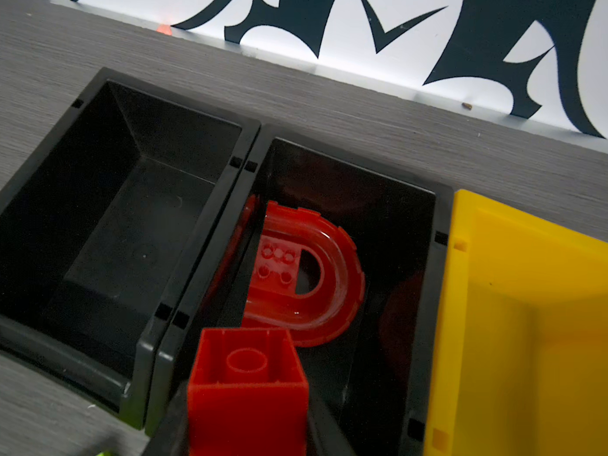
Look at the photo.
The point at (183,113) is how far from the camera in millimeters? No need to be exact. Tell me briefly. About 186 millimetres from the camera.
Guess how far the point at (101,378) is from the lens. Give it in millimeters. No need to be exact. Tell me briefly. Its depth is about 142 millimetres.
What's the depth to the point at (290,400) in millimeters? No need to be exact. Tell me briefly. Depth: 74 millimetres.
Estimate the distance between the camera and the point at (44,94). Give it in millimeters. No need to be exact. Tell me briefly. The point at (44,94) sits about 260 millimetres away.
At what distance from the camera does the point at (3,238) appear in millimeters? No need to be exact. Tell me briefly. Looks like 135 millimetres.
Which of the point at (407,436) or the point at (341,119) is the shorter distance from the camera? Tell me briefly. The point at (407,436) is nearer the lens.
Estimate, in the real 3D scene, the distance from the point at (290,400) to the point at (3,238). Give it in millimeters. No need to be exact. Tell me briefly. It comes to 177 millimetres.
